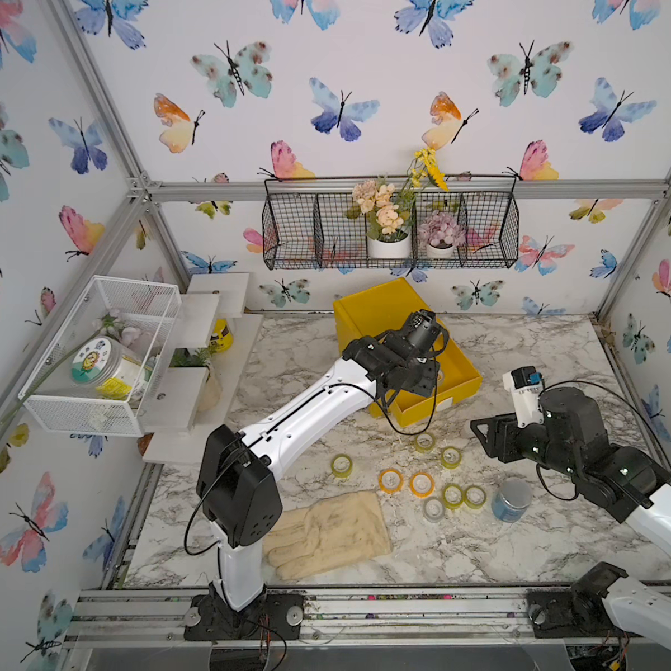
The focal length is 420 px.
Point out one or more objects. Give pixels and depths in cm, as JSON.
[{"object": "blue tin can", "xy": [512, 499], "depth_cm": 81.2}, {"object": "yellow toy figure", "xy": [223, 339], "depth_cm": 110.1}, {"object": "green lid jar", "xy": [102, 360], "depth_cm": 63.8}, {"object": "clear acrylic box", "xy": [95, 374], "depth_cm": 63.2}, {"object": "purple flowers small pot", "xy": [439, 232], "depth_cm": 88.9}, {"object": "small green plant", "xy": [182, 357], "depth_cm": 98.8}]
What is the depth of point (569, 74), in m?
0.798
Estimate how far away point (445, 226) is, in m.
0.883
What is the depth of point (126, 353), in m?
0.674
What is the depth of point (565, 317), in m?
1.242
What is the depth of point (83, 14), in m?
0.726
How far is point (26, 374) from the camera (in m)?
0.607
